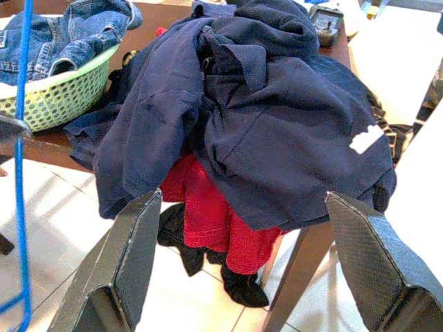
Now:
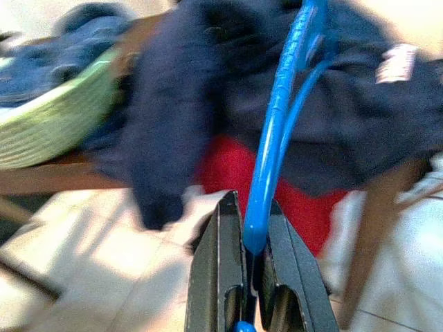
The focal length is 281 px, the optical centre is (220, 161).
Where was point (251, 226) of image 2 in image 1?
moved
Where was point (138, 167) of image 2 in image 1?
[104, 165]
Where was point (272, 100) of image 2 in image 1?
moved
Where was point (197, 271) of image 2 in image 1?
on the gripper
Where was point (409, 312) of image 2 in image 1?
out of view
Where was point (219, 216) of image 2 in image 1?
on the gripper
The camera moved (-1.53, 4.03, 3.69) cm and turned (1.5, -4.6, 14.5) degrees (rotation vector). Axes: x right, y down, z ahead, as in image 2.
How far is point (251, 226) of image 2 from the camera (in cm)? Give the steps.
Same point in image 1: it moved, so can't triangulate
Depth ≈ 7.7 cm
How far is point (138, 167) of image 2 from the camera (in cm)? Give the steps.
Same point in image 1: (104, 165)
Lens distortion: small
With the camera's turn undone = (104, 165) rotated by (-1.5, 4.6, -14.5) degrees = (135, 197)
Parallax in y = 197 - 167 = 30 px
Pixels from centre = 197 - 161 = 36 px
Depth = (focal length × move down - pixels from centre × move ahead) / parallax = (281 × 4.03 - 36 × 3.69) / 30 = (1132.43 - 132.84) / 30 = 999.59 / 30 = 33.3 cm
